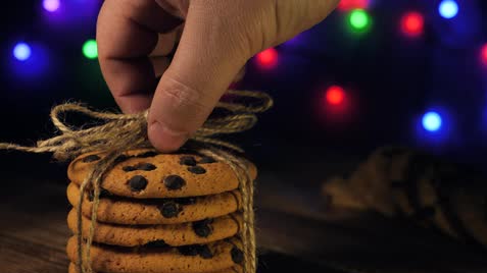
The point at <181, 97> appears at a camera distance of 417 mm.
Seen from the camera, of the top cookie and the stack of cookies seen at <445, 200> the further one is the stack of cookies.
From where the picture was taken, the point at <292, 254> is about 529 mm away.
